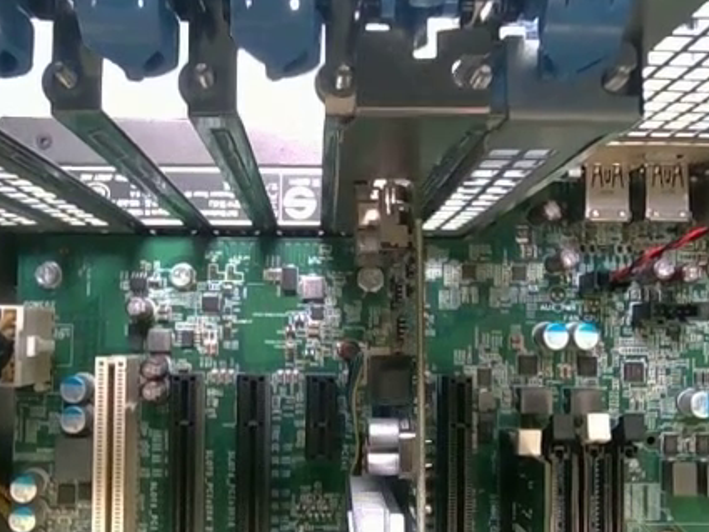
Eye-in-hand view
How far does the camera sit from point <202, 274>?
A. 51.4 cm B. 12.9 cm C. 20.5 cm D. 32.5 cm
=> C.
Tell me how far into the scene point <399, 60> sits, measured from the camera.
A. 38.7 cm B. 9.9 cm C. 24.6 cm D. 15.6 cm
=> B.
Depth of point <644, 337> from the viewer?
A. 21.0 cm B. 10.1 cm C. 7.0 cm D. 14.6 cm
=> A.
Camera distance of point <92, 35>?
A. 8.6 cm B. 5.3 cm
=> A.
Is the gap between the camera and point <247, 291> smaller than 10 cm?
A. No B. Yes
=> A.
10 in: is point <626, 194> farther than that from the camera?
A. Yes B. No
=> B.
